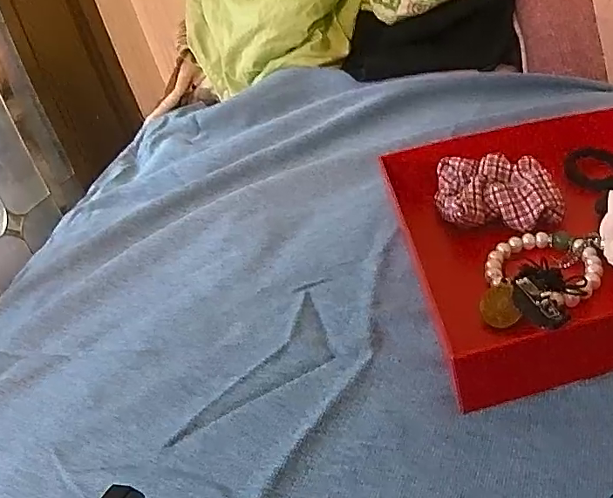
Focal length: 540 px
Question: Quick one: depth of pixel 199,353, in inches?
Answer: 12.6 inches

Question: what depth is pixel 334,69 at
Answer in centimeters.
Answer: 69.5 centimeters

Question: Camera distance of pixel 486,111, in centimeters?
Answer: 53.9 centimeters

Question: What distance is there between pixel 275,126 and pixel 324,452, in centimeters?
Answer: 43.6 centimeters

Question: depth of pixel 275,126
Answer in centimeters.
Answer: 59.5 centimeters

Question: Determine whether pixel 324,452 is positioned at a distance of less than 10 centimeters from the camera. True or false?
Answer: false

